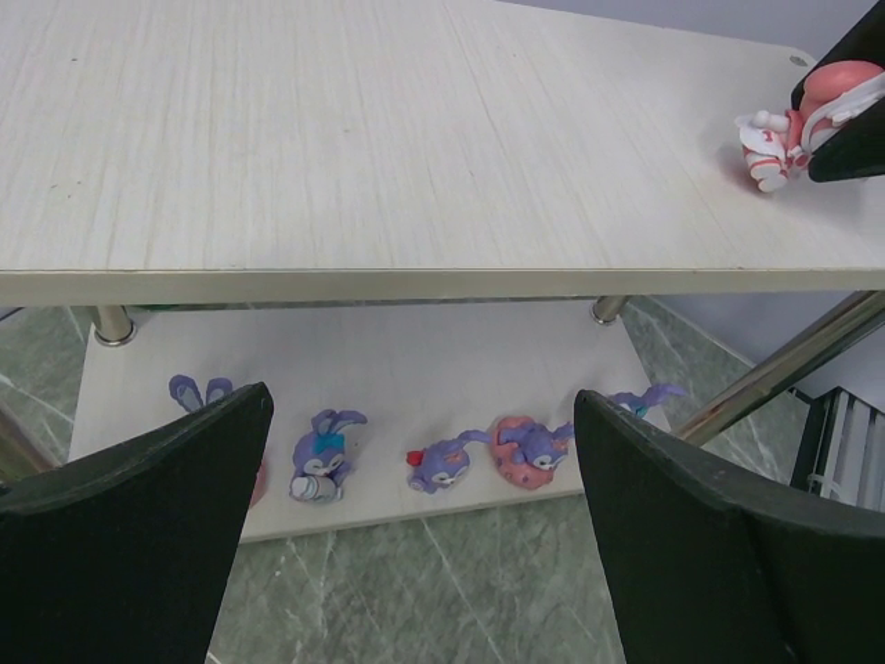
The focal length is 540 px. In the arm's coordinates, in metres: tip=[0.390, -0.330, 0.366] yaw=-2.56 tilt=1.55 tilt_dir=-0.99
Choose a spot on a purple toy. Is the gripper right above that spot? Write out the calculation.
Purple toy: pixel (318, 457)
Going straight down, the gripper lands at: (338, 626)
Offset right in the image ≈ -0.032 m
Offset up in the image ≈ 0.083 m
Image right, in the arm's axes = (cos(yaw), sin(yaw)) = (cos(-2.56), sin(-2.56)) = (-0.836, -0.549)
Image up, in the arm's axes = (-sin(yaw), cos(yaw)) = (0.549, -0.836)
Move = offset right × image right + offset up × image up = -0.032 × (-0.836, -0.549) + 0.083 × (0.549, -0.836) = (0.072, -0.052) m
New position = tip + move = (0.390, -0.330) + (0.072, -0.052) = (0.462, -0.382) m
Length of the move = √(0.072² + (-0.052)²) = 0.089 m
Lined up (within 0.02 m)? 0.089 ≥ 0.02, so no
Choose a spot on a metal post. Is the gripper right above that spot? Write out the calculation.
Metal post: pixel (859, 314)
Going straight down, the gripper lands at: (338, 626)
Offset right in the image ≈ 0.270 m
Offset up in the image ≈ 0.131 m
Image right, in the arm's axes = (cos(yaw), sin(yaw)) = (cos(-2.56), sin(-2.56)) = (-0.836, -0.549)
Image up, in the arm's axes = (-sin(yaw), cos(yaw)) = (0.549, -0.836)
Move = offset right × image right + offset up × image up = 0.270 × (-0.836, -0.549) + 0.131 × (0.549, -0.836) = (-0.154, -0.258) m
New position = tip + move = (0.390, -0.330) + (-0.154, -0.258) = (0.236, -0.588) m
Length of the move = √((-0.154)² + (-0.258)²) = 0.300 m
Lined up (within 0.02 m)? 0.300 ≥ 0.02, so no
